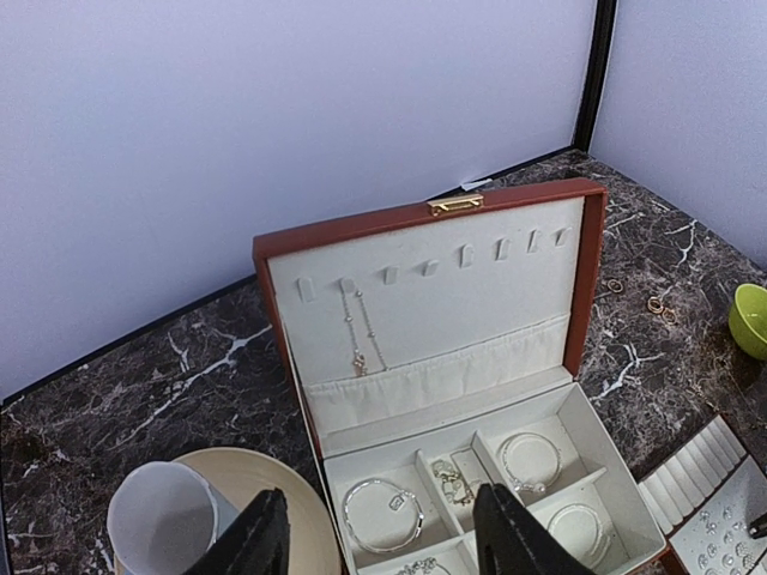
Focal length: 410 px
(1) Would the horizontal pixel coordinate of the centre be smaller than that of the beige plate at (237, 472)?
Solution: no
(2) If the gripper moved sideways into the box lid, which side of the gripper, left or right, would trail behind the contact, as the camera sees it?
Solution: left
